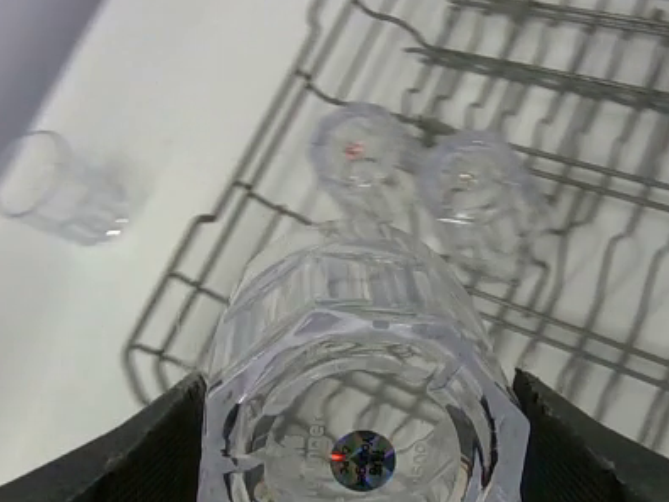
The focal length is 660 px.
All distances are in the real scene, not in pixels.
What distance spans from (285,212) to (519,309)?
0.22 meters

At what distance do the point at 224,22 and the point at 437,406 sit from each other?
0.63m

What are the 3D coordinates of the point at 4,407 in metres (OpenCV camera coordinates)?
(-0.305, 0.145, 0.616)

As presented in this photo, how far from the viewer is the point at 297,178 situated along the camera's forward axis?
22.81 inches

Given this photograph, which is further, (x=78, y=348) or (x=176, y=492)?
(x=78, y=348)

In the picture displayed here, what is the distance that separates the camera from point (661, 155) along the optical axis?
1.504 feet

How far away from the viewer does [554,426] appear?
0.11 meters

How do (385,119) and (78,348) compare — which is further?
(78,348)

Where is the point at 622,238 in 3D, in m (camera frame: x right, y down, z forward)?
(0.198, -0.009, 0.446)

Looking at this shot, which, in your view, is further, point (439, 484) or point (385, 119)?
point (385, 119)

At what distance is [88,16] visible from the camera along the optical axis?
838 millimetres

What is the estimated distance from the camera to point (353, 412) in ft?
0.45

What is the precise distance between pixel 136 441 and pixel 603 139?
0.45 meters

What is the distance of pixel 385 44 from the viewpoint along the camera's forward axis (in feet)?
1.95

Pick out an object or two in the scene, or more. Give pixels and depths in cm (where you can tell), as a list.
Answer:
- white table [34, 350]: 62.8 cm
- clear faceted glass [364, 435]

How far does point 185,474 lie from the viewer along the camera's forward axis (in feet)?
0.41

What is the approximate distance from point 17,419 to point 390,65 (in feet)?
1.51

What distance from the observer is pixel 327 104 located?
598mm
